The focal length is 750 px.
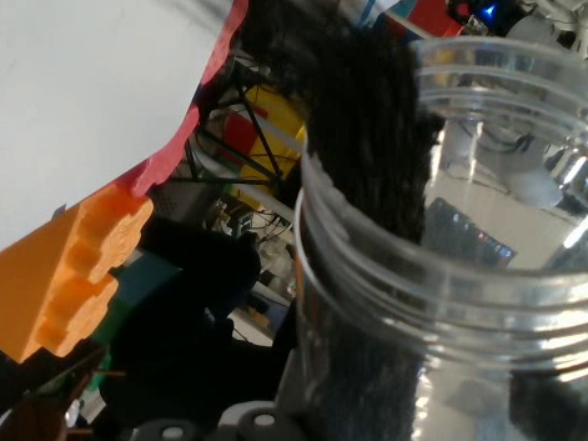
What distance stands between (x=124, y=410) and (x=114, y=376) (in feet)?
0.27

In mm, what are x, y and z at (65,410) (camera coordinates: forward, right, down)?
(1211, -370, 308)

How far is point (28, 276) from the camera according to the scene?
887mm

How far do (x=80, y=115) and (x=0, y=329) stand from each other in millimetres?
521

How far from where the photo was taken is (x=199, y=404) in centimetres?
156.7

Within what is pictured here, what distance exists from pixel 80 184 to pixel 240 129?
2.22 meters

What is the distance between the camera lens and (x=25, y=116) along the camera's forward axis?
0.43 meters

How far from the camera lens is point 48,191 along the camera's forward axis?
20.66 inches

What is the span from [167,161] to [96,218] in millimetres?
108

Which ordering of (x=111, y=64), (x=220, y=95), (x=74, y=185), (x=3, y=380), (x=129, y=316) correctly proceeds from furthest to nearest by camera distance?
(x=220, y=95)
(x=129, y=316)
(x=3, y=380)
(x=74, y=185)
(x=111, y=64)

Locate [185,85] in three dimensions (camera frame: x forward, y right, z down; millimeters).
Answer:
(662, -95, -118)

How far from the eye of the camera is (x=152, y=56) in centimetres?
55.8

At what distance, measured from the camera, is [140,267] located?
175.2cm

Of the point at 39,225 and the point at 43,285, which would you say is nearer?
the point at 39,225

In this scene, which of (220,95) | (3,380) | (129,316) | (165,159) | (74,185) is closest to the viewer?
(74,185)

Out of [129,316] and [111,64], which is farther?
[129,316]

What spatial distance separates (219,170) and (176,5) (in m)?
2.01

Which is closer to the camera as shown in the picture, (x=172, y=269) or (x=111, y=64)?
(x=111, y=64)

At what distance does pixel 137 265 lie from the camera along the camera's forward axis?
69.02 inches

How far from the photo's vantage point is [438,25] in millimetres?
2623

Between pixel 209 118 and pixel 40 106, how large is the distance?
217.8 centimetres

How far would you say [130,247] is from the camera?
974 millimetres

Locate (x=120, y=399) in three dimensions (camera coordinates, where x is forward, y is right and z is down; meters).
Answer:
(1.610, -0.373, 0.385)
